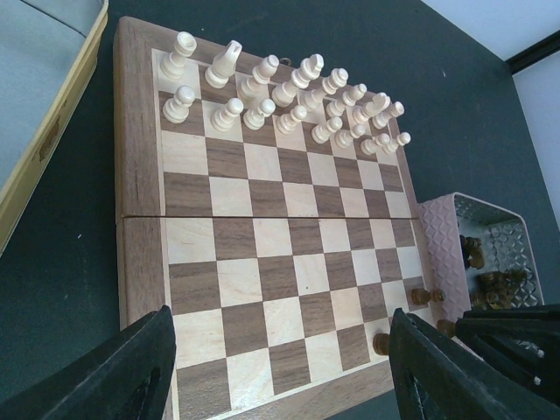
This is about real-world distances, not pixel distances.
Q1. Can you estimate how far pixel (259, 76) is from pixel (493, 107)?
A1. 577 millimeters.

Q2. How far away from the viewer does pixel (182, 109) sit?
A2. 224 millimeters.

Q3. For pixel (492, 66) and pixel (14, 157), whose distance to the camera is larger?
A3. Pixel (492, 66).

